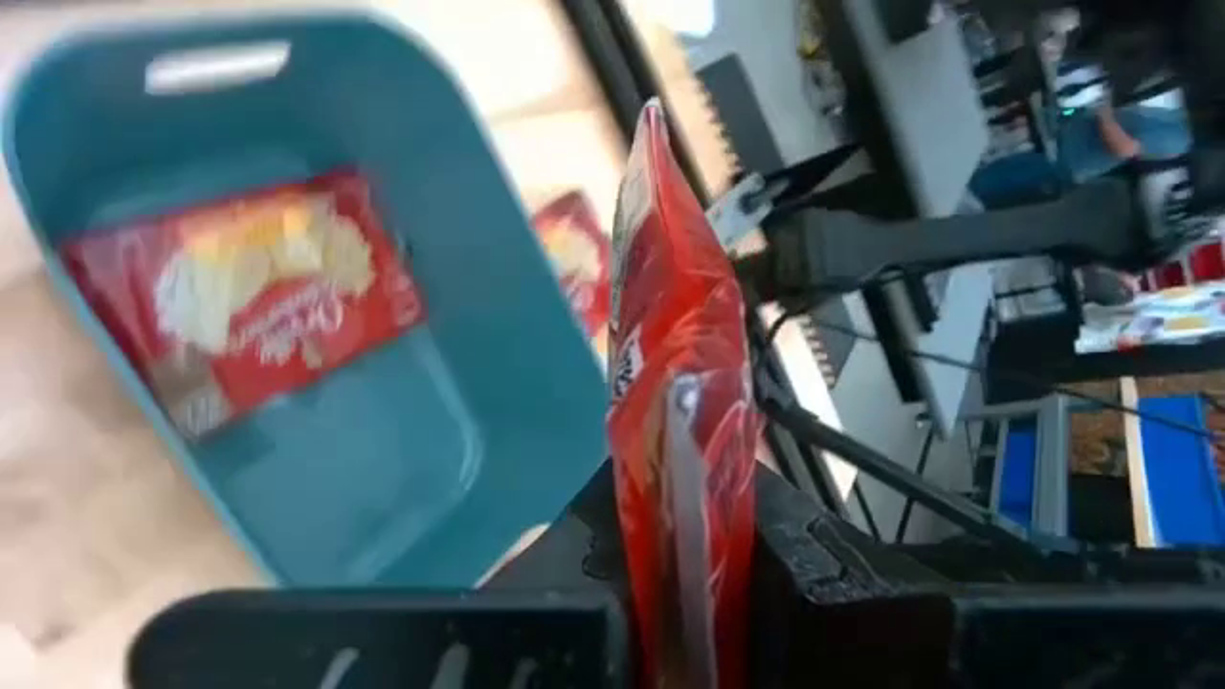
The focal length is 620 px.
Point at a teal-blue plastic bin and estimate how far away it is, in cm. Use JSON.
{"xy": [385, 477], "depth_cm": 37.1}
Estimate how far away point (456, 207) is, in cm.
35.3
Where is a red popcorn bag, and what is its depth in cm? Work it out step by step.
Position in the image: (249, 288)
Edges: (208, 206), (294, 387)
Apparent size = √((294 − 208)² + (387 − 206)²) = 200 px
True size ≈ 9.9 cm
Depth = focal length × true size / apparent size = 620 × 9.9 / 200 = 30.7 cm
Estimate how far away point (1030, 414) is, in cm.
329.2
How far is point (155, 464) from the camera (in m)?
0.291
